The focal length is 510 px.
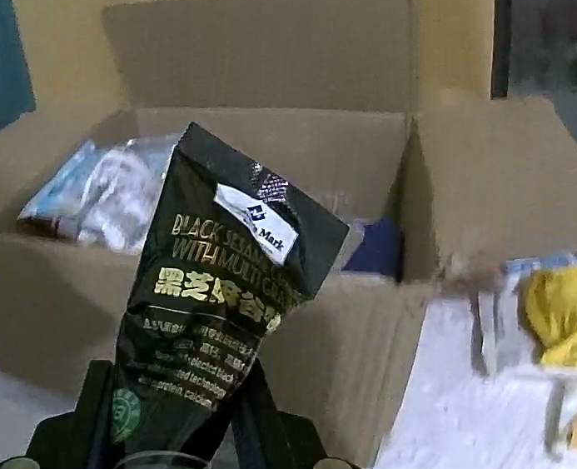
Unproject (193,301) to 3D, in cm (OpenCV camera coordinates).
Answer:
(-2.0, 1.4, 10.6)

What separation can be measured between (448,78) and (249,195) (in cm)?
32.3

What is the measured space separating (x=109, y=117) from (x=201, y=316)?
389 millimetres

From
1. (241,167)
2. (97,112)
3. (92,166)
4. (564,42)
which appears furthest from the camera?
(564,42)

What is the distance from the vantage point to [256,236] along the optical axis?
120 mm

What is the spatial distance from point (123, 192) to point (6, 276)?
0.102 meters

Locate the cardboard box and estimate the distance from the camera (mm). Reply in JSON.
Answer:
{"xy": [347, 345], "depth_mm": 250}

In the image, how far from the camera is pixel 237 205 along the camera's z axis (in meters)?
0.123

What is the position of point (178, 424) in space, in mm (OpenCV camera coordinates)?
(-20, 36, 92)

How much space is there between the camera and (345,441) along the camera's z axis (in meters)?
0.273

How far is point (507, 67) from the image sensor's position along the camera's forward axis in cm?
45.9

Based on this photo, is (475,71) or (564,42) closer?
(475,71)

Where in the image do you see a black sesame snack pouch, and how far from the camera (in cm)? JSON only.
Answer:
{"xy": [222, 295], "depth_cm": 10.8}

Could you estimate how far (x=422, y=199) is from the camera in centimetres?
33.6

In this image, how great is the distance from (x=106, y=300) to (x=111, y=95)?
0.265 meters

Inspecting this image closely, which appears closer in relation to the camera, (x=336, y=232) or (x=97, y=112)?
(x=336, y=232)

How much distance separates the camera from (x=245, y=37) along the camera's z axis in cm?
39.9

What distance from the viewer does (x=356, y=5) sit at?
36.5cm

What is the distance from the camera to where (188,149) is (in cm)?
12.8
